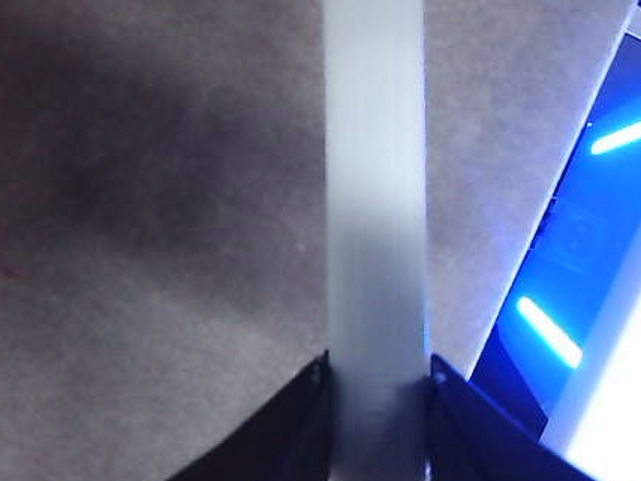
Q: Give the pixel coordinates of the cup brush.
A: I can't see the cup brush here.
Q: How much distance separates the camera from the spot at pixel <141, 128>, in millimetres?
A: It's about 217 millimeters away.
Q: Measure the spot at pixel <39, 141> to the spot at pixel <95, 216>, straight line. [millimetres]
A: Approximately 28 millimeters.
